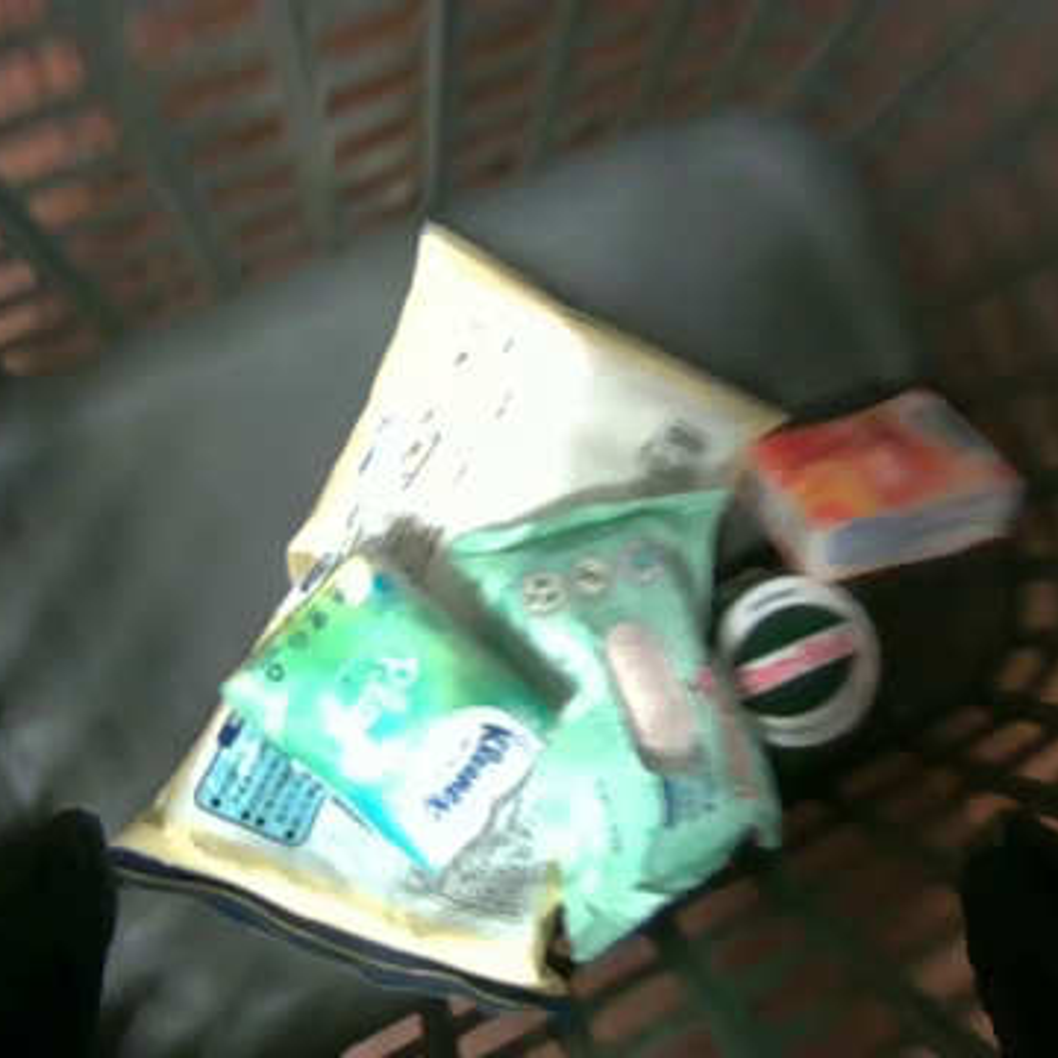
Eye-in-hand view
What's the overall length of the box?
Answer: I make the box about 3.2 in.
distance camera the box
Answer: Close to 11.9 in.
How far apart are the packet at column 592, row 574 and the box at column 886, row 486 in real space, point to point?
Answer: They're about 4.0 in apart.
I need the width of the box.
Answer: It's about 2.1 in across.
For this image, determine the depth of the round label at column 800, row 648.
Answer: Maybe 12.5 in.
